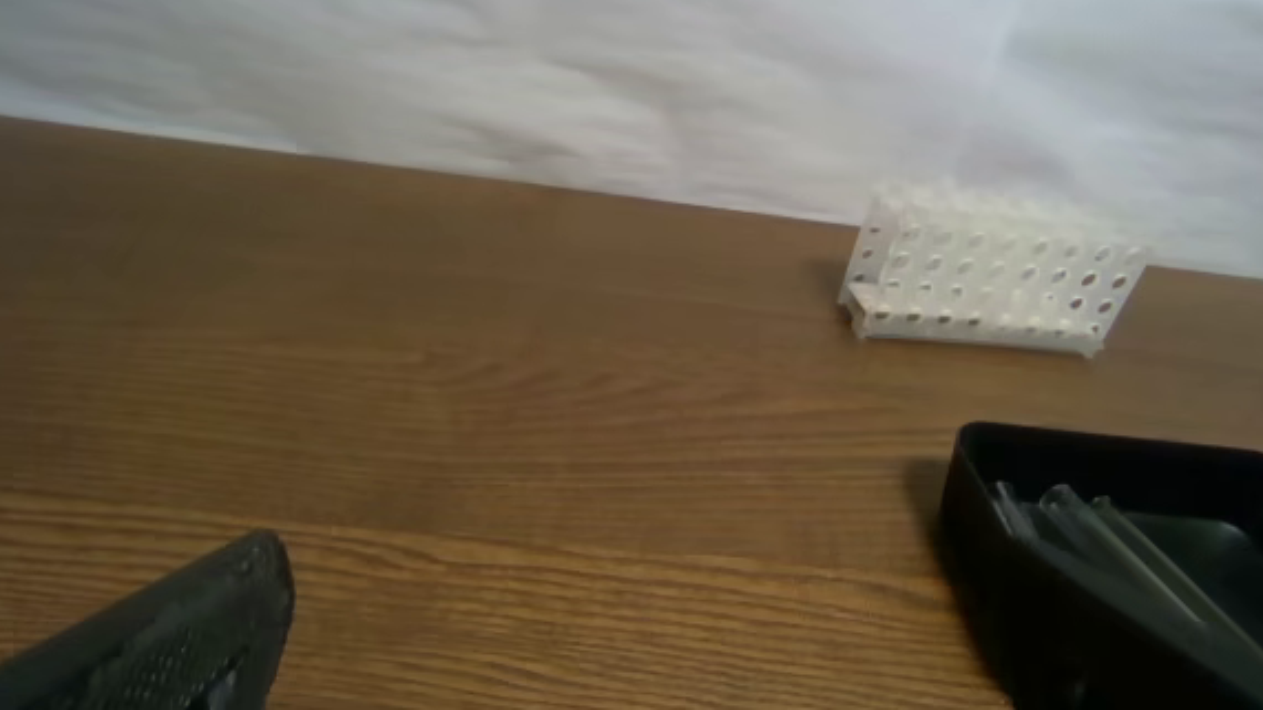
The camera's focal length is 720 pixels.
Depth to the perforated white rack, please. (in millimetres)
~464mm
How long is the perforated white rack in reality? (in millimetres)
~181mm
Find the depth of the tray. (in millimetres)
~307mm
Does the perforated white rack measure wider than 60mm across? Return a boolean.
True
